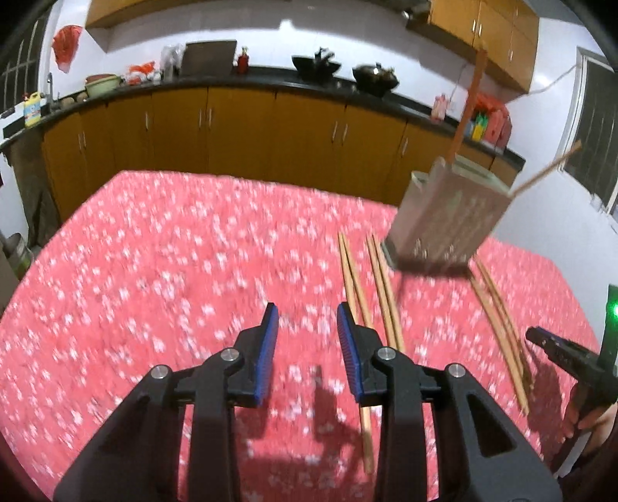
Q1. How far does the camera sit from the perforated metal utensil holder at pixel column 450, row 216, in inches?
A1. 8.8 in from the camera.

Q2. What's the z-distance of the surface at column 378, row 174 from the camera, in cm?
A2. Around 139.3 cm.

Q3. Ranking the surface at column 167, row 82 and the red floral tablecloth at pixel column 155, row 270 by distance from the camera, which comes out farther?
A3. The surface at column 167, row 82, it's more distant.

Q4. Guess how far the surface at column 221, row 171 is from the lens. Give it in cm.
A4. Close to 133.0 cm.

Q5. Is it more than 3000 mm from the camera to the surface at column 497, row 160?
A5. no

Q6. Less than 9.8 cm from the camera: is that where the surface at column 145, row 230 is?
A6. no

